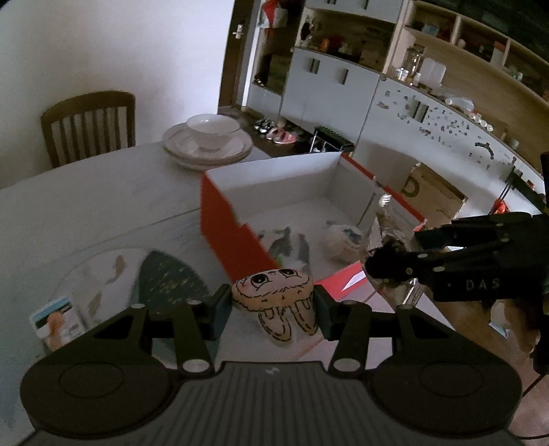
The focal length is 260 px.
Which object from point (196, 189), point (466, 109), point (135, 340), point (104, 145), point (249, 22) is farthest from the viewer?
point (249, 22)

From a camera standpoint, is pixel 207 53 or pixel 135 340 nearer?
pixel 135 340

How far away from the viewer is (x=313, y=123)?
232.5 centimetres

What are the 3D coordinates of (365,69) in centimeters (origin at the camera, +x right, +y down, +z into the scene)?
(75.7, -127.9, 168.4)

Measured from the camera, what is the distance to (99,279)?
29.4cm

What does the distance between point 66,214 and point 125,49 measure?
903 millimetres

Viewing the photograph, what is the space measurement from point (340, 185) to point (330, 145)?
1.74 meters

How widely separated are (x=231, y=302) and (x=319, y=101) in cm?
240.3

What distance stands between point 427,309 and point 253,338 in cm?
29.8

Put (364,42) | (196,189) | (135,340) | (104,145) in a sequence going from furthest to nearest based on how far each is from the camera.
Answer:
(364,42), (104,145), (196,189), (135,340)

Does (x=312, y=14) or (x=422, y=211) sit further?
(x=312, y=14)

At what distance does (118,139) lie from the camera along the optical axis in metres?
0.98

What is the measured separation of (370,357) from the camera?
11.48 inches

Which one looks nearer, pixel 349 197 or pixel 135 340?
pixel 135 340

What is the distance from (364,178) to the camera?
439mm

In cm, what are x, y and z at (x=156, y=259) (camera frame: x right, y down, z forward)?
(-16.5, 4.4, 34.3)

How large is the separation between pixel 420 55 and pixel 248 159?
77.88 inches

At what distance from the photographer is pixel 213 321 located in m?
0.10

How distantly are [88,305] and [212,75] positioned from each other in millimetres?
1268

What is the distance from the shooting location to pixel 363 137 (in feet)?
6.41

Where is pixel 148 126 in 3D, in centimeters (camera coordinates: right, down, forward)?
(-62.2, -51.5, 112.1)

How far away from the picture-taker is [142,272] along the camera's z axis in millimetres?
322

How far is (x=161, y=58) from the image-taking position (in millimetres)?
917
